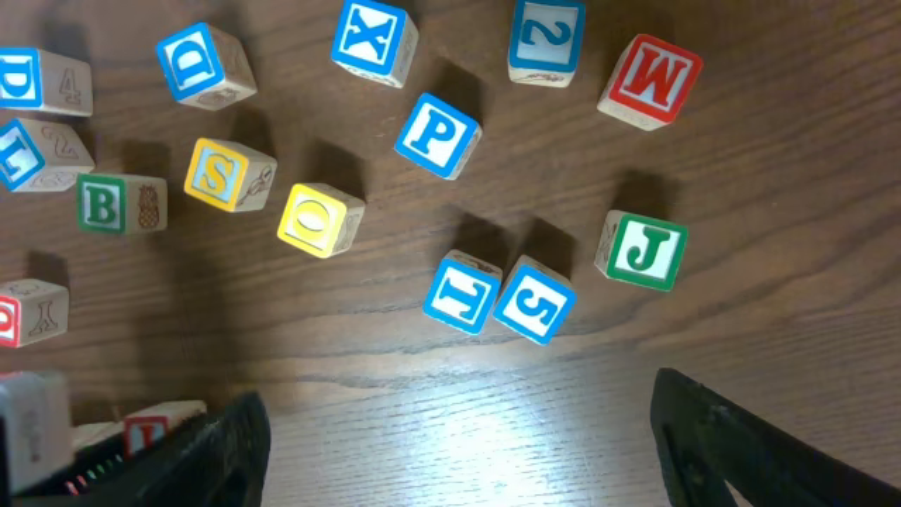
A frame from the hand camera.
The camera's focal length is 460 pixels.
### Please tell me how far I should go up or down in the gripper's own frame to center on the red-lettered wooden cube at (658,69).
Up: 61 mm

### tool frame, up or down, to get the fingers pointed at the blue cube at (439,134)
Up

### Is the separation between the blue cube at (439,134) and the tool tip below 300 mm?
Yes

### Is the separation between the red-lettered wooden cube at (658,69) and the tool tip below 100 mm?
No

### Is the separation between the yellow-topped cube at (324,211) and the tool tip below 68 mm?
No

